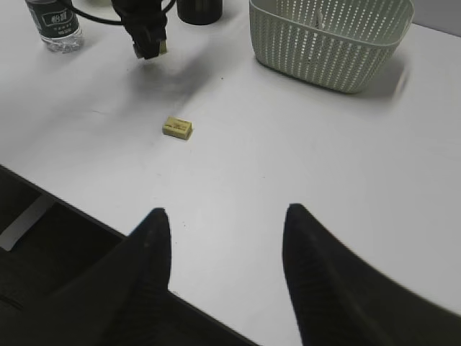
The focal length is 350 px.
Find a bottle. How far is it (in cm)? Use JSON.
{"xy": [197, 12], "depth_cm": 57.7}
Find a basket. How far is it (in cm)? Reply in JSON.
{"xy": [330, 43], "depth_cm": 44.0}
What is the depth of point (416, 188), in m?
0.40
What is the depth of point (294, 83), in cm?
51.0
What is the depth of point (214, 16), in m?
0.59
